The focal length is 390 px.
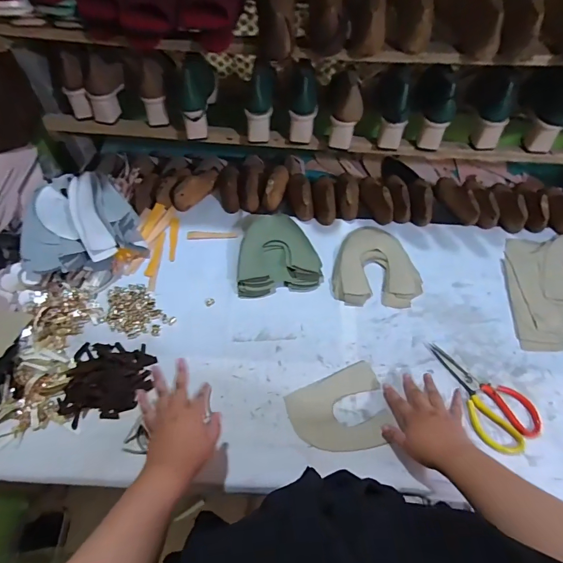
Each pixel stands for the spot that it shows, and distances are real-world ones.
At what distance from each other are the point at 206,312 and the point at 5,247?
476mm

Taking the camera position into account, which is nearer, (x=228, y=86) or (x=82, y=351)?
(x=82, y=351)

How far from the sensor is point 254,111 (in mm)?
831

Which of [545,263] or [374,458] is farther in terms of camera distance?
[545,263]

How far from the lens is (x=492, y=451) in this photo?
0.623 m

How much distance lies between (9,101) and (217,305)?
816 mm

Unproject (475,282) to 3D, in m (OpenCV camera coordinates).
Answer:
(0.397, 0.006, 0.811)

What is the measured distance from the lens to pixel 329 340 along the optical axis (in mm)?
735

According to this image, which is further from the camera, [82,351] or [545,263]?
[545,263]

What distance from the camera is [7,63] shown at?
994 millimetres

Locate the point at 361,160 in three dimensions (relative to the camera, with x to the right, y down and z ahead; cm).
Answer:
(23.7, -35.5, 120.1)

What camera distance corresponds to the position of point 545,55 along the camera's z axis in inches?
27.48

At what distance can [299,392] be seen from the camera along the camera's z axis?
26.70 inches

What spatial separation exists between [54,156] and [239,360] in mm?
971

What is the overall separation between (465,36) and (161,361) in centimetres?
77.7

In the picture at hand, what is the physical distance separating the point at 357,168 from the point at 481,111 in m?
0.391

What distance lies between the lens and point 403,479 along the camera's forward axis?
1.933 ft

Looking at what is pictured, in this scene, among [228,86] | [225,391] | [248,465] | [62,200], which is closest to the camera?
[248,465]

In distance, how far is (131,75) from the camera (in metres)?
0.920

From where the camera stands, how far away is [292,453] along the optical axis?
0.619 metres

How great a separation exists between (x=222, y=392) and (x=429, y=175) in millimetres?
910

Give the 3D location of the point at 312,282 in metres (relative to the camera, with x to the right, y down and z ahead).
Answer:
(0.063, 0.004, 0.795)

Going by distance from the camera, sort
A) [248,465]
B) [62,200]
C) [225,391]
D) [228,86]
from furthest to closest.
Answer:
1. [228,86]
2. [62,200]
3. [225,391]
4. [248,465]
